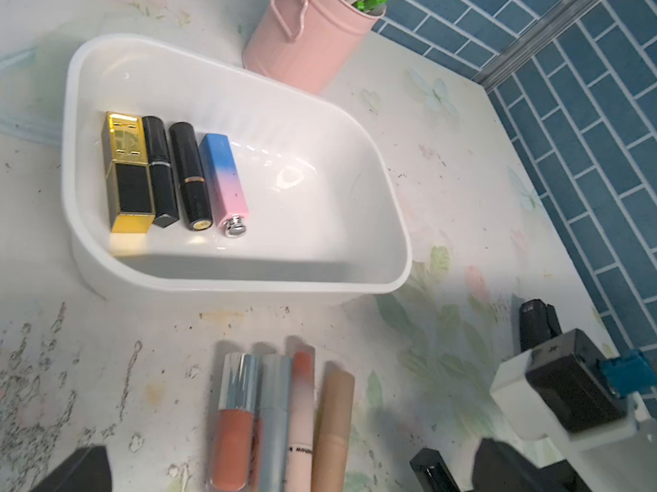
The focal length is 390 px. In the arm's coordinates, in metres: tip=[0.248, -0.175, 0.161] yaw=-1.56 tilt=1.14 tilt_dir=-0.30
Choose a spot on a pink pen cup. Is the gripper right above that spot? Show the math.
Pink pen cup: pixel (309, 35)
Spot straight below the gripper: (126, 478)
Error right in the image ≈ 0.067 m
Error up in the image ≈ 0.317 m
Image right, in the arm's axes = (cos(yaw), sin(yaw)) = (cos(-1.56), sin(-1.56)) = (0.011, -1.000)
Image up, in the arm's axes = (-sin(yaw), cos(yaw)) = (1.000, 0.011)
Move = error right × image right + error up × image up = 0.067 × (0.011, -1.000) + 0.317 × (1.000, 0.011) = (0.318, -0.064) m
Goal = tip + move = (0.248, -0.175) + (0.318, -0.064) = (0.566, -0.239) m
Distance to move = √(0.318² + (-0.064)²) = 0.324 m
Lined up (within 0.02 m)? 0.324 ≥ 0.02, so no
